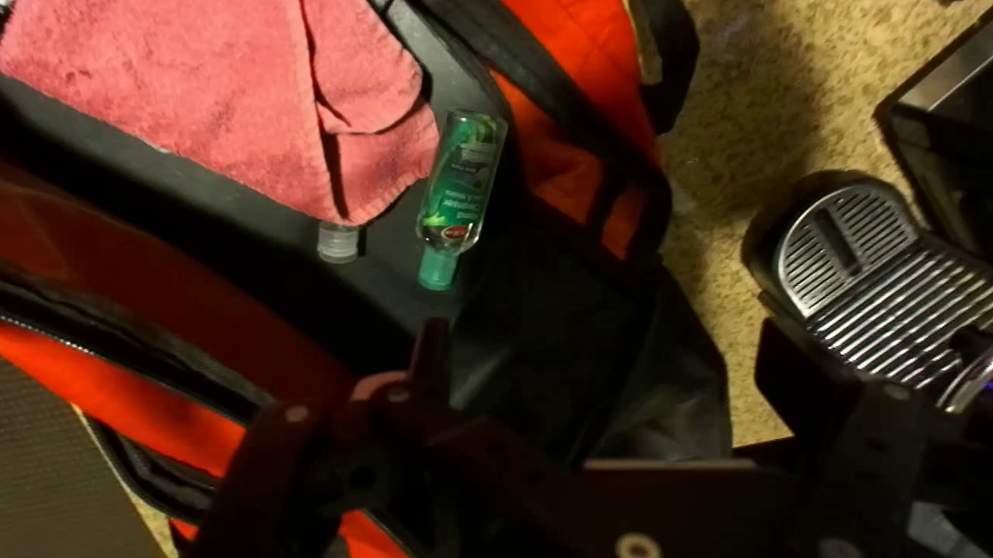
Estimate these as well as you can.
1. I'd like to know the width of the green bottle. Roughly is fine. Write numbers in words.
four centimetres
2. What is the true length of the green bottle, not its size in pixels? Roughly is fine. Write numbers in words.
eleven centimetres
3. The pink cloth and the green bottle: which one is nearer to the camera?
the pink cloth
